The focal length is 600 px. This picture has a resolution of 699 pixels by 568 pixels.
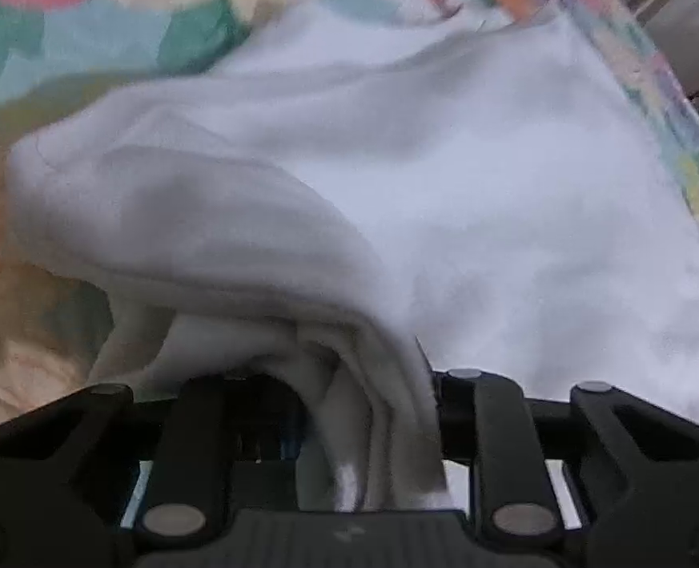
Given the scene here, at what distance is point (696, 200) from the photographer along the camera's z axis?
2.141ft

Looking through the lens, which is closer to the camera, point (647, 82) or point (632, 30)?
point (647, 82)

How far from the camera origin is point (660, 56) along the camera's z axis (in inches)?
35.44

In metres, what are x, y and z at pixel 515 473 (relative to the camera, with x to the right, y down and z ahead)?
(0.021, 0.025, 0.073)

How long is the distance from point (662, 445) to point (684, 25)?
1747 mm

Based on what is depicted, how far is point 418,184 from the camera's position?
0.24m

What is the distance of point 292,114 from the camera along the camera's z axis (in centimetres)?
21.3

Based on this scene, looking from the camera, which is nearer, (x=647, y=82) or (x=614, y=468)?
(x=614, y=468)

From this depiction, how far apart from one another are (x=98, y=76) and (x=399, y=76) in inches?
5.58

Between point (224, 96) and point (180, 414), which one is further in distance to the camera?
point (224, 96)

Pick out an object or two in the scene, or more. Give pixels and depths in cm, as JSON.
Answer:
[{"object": "white garment", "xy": [419, 192], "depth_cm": 23.6}]

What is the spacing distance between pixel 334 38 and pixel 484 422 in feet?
0.74

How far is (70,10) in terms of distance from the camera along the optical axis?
198mm

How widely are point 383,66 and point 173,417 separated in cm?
23.5

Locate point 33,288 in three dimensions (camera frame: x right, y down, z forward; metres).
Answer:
(-0.091, 0.004, 0.155)

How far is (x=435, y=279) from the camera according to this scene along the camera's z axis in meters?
0.23

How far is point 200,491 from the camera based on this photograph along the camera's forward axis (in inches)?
2.75

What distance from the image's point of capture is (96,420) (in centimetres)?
8.3
